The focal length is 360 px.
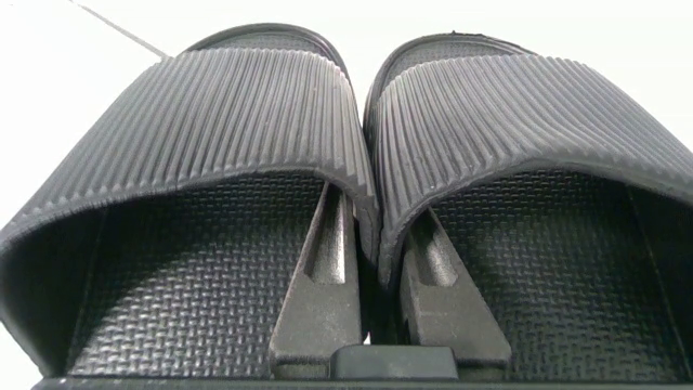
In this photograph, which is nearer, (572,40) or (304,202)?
(304,202)

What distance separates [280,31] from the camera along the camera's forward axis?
0.139m

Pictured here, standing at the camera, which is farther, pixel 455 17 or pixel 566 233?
pixel 455 17

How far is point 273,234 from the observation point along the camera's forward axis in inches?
4.90

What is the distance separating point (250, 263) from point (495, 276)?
8.1 cm

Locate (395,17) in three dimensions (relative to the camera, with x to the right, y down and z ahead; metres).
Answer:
(0.064, -0.214, 0.429)

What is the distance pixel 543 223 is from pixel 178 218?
0.130m

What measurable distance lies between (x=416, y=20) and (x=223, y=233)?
39.5cm

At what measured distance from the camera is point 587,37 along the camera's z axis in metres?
0.396

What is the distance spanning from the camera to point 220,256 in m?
0.121

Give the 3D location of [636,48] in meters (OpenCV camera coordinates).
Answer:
(0.323, -0.160, 0.385)

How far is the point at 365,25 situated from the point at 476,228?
0.371 m

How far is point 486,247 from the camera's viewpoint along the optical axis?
0.121 meters

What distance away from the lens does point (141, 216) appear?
125 millimetres

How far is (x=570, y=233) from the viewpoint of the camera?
122 mm

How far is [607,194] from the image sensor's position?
0.408ft

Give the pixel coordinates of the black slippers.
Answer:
(239, 119)

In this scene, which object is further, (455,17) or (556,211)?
(455,17)
